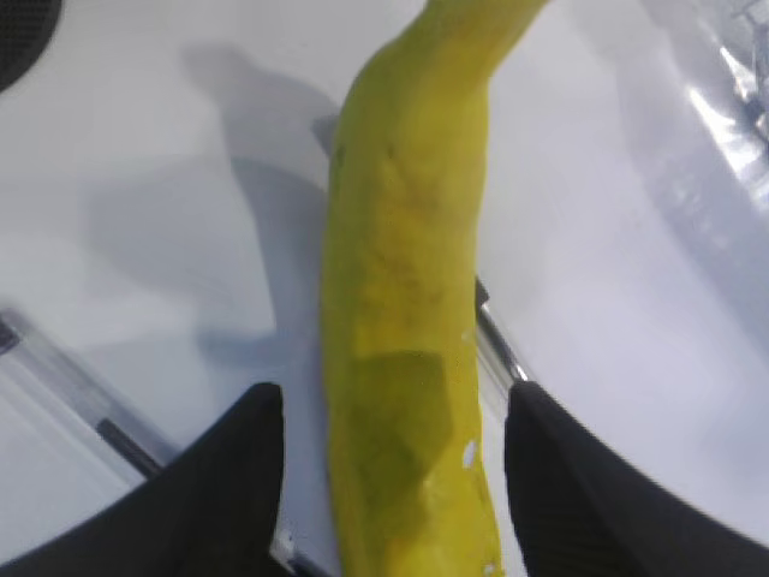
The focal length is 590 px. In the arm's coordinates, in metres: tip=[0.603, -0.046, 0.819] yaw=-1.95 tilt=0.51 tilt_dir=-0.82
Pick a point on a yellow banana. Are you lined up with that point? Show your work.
Yellow banana: pixel (412, 504)
Where the gripper would land: (382, 415)
Gap right in the picture ≈ 0.008 m
Gap up in the picture ≈ -0.020 m
Picture right, in the arm's axes = (cos(yaw), sin(yaw)) = (cos(-1.95), sin(-1.95)) = (-0.370, -0.929)
Picture up, in the arm's axes = (-sin(yaw), cos(yaw)) = (0.929, -0.370)
Move = gap right × picture right + gap up × picture up = 0.008 × (-0.370, -0.929) + (-0.020) × (0.929, -0.370) = (-0.022, 0.000) m
Goal = tip + move = (0.603, -0.046) + (-0.022, 0.000) = (0.581, -0.046) m
Distance to move = √((-0.022)² + 0.000²) = 0.022 m
Lined up (within 0.02 m)? 0.022 ≥ 0.02, so no
